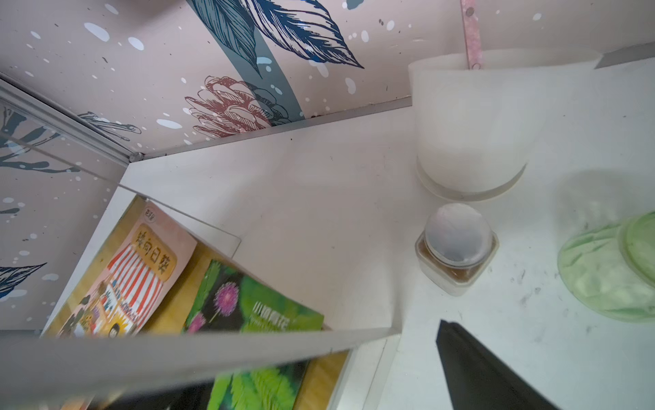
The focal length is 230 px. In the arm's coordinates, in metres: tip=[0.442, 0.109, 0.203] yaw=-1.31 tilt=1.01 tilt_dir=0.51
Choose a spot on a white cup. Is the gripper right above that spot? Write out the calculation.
White cup: pixel (475, 123)
Spot straight below the gripper: (393, 336)
Offset right in the image ≈ 0.092 m
Offset up in the image ≈ 0.124 m
Image right, in the arm's axes = (cos(yaw), sin(yaw)) = (cos(-1.31), sin(-1.31)) = (0.258, -0.966)
Image up, in the arm's axes = (-sin(yaw), cos(yaw)) = (0.966, 0.258)
Move = offset right × image right + offset up × image up = 0.092 × (0.258, -0.966) + 0.124 × (0.966, 0.258) = (0.144, -0.057) m
New position = tip + move = (0.442, 0.109) + (0.144, -0.057) = (0.586, 0.052) m
Length of the move = √(0.144² + (-0.057)²) = 0.155 m
Lined up (within 0.02 m)? 0.155 ≥ 0.02, so no
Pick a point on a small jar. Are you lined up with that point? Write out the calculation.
Small jar: pixel (457, 248)
Spot straight below the gripper: (393, 336)
Offset right in the image ≈ 0.066 m
Offset up in the image ≈ 0.049 m
Image right, in the arm's axes = (cos(yaw), sin(yaw)) = (cos(-1.31), sin(-1.31)) = (0.258, -0.966)
Image up, in the arm's axes = (-sin(yaw), cos(yaw)) = (0.966, 0.258)
Move = offset right × image right + offset up × image up = 0.066 × (0.258, -0.966) + 0.049 × (0.966, 0.258) = (0.064, -0.051) m
New position = tip + move = (0.442, 0.109) + (0.064, -0.051) = (0.506, 0.058) m
Length of the move = √(0.064² + (-0.051)²) = 0.082 m
Lined up (within 0.02 m)? 0.082 ≥ 0.02, so no
